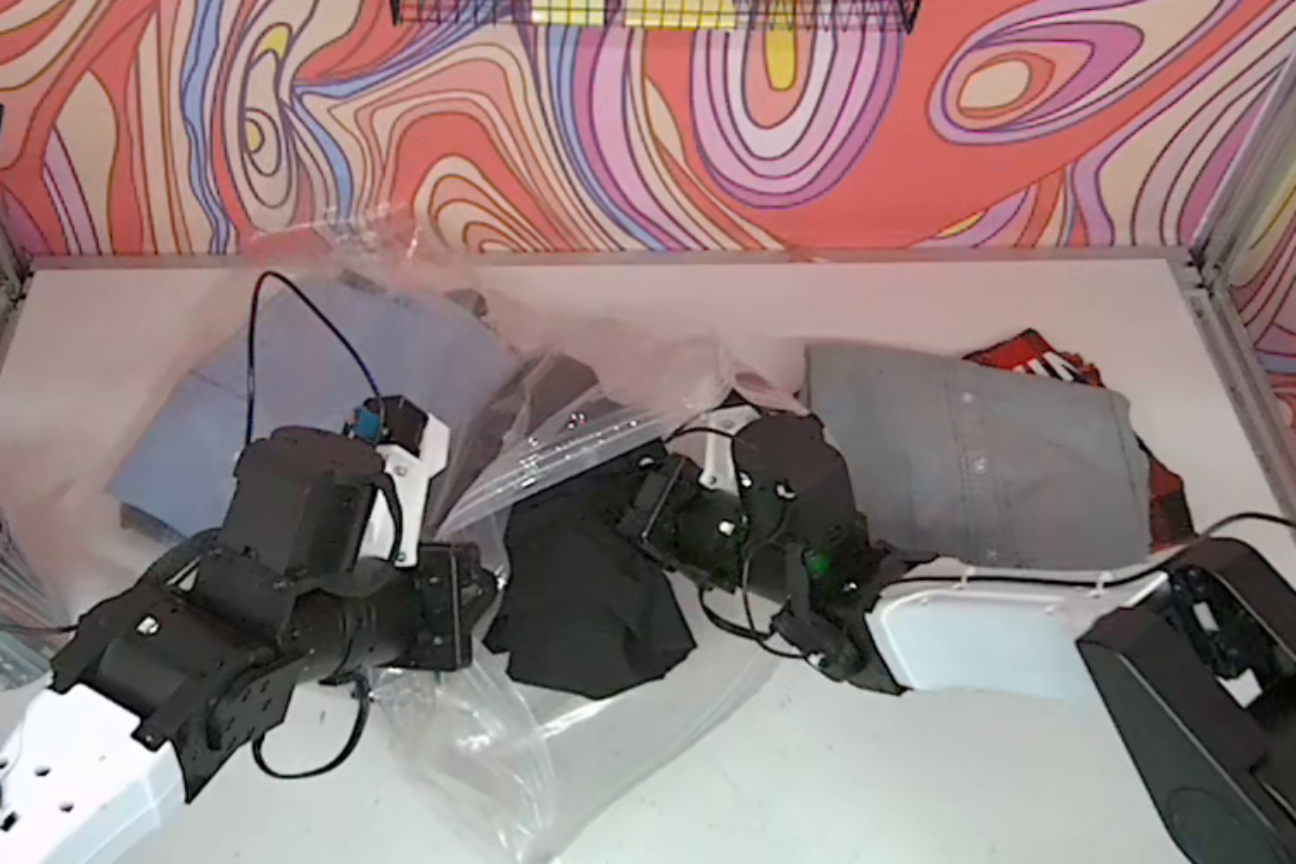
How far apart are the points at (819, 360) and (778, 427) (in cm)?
31.5
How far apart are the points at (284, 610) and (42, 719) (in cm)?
11.0
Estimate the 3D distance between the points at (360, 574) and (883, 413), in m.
0.533
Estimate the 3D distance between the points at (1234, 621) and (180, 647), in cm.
45.9
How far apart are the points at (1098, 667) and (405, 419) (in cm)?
36.4
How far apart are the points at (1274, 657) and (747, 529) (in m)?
0.295
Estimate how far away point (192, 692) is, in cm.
52.0
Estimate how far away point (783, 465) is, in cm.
74.1
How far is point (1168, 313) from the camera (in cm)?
120.8
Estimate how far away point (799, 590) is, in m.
0.748
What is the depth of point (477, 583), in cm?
74.9
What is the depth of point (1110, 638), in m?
0.526
